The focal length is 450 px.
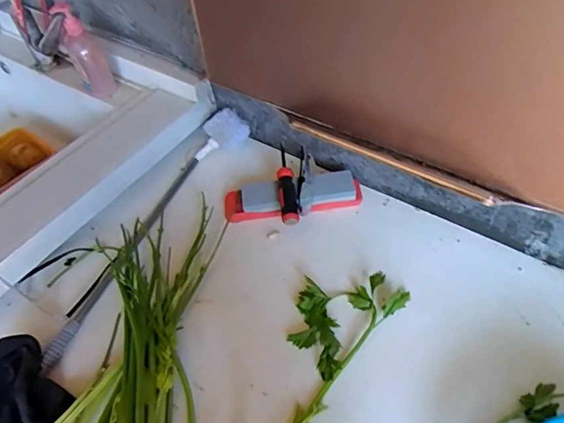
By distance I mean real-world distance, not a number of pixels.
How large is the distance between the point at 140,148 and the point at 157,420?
463mm

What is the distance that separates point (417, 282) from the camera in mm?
696

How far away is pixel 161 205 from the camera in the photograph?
2.735 ft

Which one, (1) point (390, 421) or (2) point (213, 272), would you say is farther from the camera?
(2) point (213, 272)

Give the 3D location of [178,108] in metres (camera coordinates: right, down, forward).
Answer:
(-0.202, -0.200, 0.891)

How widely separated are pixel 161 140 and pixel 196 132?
0.094 metres

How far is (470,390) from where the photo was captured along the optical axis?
58.9 cm

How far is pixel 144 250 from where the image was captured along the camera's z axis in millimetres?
778

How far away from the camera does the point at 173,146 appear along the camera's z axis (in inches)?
35.34

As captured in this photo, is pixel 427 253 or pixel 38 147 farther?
pixel 38 147

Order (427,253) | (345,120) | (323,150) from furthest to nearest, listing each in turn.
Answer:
(323,150) > (427,253) > (345,120)

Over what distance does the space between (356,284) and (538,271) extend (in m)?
0.289

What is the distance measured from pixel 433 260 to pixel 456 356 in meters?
0.160

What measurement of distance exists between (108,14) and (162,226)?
0.477 meters

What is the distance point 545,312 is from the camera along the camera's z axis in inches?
25.54

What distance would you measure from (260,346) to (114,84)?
0.647 m

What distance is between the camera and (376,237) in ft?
2.484

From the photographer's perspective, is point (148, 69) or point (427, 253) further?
point (148, 69)

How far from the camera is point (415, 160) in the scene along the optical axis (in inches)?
11.29

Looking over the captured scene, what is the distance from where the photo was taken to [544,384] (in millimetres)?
580

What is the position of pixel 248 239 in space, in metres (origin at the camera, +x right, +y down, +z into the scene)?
(-0.056, 0.048, 0.766)

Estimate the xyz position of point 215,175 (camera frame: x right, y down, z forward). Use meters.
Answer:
(-0.125, -0.067, 0.860)

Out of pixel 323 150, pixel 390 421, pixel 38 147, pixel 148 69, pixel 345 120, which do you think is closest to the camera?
pixel 345 120
